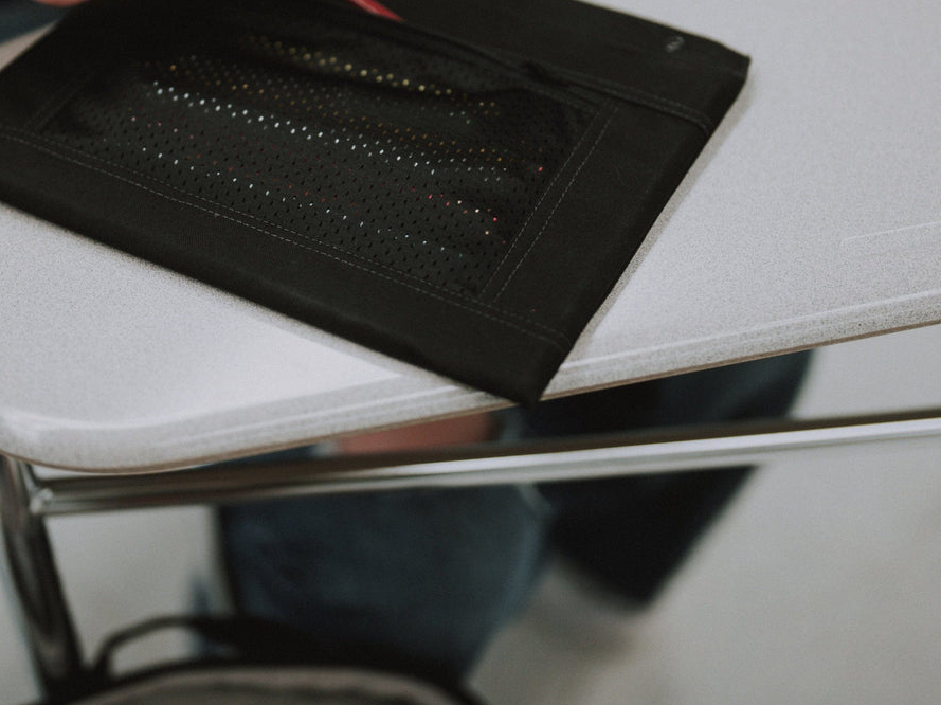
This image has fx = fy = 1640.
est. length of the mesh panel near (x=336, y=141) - 6.9 inches.
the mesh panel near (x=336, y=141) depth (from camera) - 23.4 inches.
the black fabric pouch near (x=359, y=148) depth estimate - 23.3 inches.
